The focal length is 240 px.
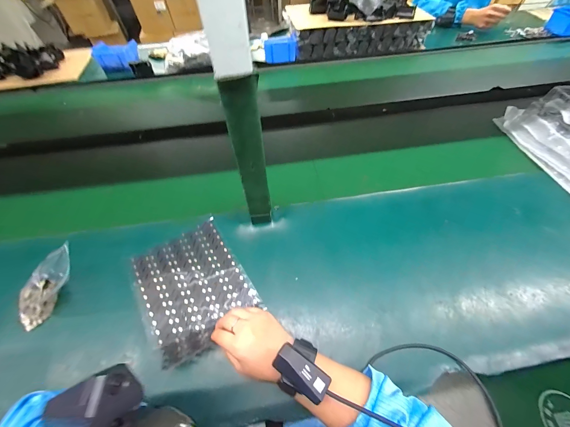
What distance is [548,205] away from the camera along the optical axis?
0.511 m

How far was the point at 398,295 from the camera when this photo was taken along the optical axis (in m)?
0.411

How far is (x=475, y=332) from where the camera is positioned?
377 mm

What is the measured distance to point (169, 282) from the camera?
0.418 meters

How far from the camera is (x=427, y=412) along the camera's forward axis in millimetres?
282

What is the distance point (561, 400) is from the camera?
0.600 m

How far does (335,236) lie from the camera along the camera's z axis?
1.544 ft

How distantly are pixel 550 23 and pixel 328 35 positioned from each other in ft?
2.944

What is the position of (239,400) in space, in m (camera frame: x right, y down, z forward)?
(-0.064, 0.265, 0.338)

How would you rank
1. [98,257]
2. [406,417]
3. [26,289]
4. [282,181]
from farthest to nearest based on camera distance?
[282,181] → [98,257] → [26,289] → [406,417]

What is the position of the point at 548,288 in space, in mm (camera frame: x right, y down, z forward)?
(458, 131, 417)

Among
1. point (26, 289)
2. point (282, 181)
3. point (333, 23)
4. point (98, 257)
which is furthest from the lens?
point (333, 23)

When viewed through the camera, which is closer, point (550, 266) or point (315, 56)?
point (550, 266)

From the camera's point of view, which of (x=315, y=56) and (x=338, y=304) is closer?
(x=338, y=304)

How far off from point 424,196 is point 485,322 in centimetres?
24.4

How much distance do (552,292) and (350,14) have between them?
3.184 ft

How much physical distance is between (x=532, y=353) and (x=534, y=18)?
54.75 inches

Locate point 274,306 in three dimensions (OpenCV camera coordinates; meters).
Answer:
(-0.018, 0.158, 0.403)

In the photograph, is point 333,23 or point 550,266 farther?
point 333,23

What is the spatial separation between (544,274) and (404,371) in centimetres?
33.6

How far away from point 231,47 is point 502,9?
4.110 feet

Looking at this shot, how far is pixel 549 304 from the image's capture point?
1.312 ft

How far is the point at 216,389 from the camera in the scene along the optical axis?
13.55 inches
